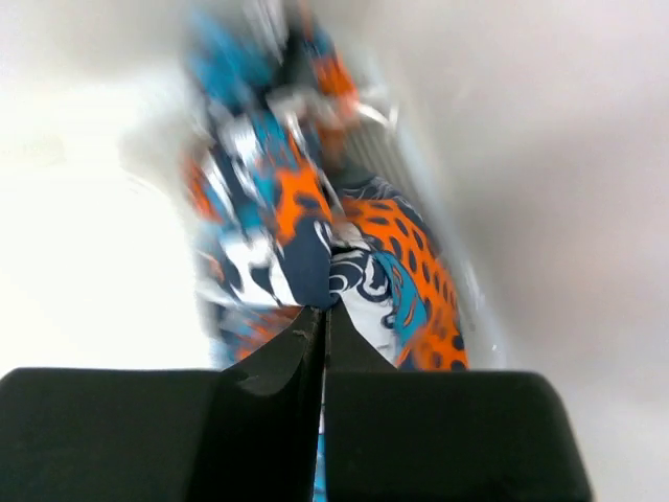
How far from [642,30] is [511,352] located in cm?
28.5

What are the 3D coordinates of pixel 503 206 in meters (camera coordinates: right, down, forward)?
(0.133, -0.038, 0.328)

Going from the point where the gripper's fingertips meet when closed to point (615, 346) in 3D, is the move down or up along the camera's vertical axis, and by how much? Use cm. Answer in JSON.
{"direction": "down", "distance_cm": 4.5}

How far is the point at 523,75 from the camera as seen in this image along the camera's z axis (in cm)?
26.2

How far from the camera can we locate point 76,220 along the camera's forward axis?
45.9 cm

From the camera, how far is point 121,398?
3.1cm

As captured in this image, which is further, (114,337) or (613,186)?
(114,337)

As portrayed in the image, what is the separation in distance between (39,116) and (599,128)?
1.381ft

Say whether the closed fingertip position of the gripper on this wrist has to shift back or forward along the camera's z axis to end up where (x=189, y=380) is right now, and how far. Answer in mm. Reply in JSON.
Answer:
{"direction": "back", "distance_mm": 117}

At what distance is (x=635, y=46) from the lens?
194 millimetres

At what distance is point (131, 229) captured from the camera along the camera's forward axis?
46.3 cm

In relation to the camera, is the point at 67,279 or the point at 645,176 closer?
the point at 645,176

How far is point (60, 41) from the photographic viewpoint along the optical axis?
0.971 ft

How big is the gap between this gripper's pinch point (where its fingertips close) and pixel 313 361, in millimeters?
65

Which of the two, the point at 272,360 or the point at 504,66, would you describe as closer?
the point at 272,360

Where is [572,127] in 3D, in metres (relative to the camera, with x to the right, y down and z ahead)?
(0.142, -0.077, 0.243)

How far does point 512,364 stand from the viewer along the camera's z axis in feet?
1.283

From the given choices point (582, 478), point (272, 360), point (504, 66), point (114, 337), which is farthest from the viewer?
point (114, 337)

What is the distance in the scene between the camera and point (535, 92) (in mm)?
258

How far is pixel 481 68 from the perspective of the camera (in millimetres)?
294

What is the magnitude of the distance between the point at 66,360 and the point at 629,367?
1.655ft

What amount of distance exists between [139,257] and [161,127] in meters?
0.149

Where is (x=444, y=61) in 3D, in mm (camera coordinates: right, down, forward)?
(86, -157, 327)

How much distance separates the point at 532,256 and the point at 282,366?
0.289 metres

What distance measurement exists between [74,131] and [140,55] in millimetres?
97

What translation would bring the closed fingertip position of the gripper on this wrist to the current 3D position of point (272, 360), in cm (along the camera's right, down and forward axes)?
(-0.8, 0.3, -6.5)

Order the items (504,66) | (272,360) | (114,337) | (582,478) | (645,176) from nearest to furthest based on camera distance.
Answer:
(582,478) < (272,360) < (645,176) < (504,66) < (114,337)
